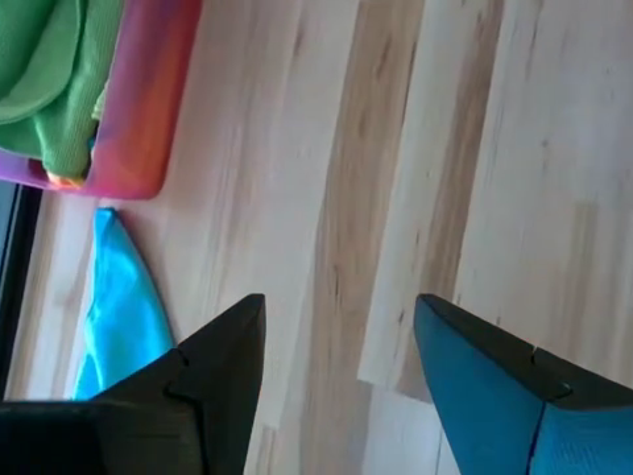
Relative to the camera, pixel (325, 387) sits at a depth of 246 millimeters.
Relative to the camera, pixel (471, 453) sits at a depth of 79 millimeters.
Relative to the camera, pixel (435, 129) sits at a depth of 236 millimeters.
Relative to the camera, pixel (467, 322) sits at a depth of 88 millimeters.
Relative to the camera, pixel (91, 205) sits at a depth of 370 millimeters.
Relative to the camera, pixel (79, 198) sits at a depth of 380 millimeters.
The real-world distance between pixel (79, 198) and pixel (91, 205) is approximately 20 millimeters.
